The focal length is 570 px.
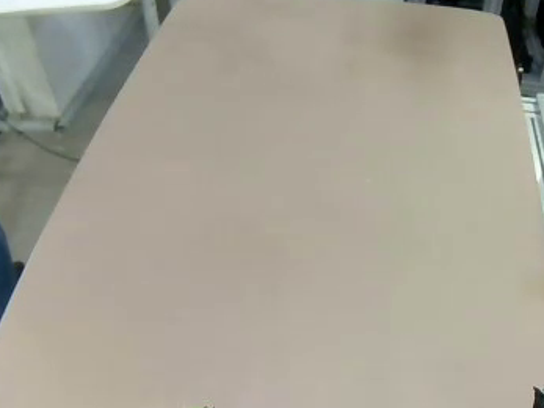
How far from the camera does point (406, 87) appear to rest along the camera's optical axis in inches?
32.17

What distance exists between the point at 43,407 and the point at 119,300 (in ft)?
0.467

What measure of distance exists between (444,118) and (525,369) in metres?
0.383

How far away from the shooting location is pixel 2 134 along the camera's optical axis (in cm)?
224.8

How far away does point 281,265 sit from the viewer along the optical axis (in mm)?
612

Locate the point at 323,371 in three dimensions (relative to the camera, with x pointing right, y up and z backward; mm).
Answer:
(48, -159, -525)

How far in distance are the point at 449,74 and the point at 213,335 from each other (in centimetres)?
54.4

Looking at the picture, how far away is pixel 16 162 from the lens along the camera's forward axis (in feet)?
6.931

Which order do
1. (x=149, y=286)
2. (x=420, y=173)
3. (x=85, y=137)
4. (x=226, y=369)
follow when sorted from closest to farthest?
(x=226, y=369), (x=149, y=286), (x=420, y=173), (x=85, y=137)

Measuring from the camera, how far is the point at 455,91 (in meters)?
0.804

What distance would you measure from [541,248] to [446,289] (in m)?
0.136

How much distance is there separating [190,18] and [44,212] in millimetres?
1192

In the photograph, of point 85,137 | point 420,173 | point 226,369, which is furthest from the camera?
point 85,137

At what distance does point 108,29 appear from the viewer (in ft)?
7.915

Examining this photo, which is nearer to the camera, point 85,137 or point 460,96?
point 460,96

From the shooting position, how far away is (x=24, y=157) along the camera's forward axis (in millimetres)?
2126

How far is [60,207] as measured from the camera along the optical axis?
69.2 cm

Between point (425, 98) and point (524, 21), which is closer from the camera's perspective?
point (425, 98)

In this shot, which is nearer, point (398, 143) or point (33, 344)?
point (33, 344)

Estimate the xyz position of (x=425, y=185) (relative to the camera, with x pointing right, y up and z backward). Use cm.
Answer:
(18.7, 2.3, -67.9)

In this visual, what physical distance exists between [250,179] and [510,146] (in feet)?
1.154

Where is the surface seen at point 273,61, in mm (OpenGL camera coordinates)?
(1, 223, -876)

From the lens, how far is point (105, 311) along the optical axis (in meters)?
0.585
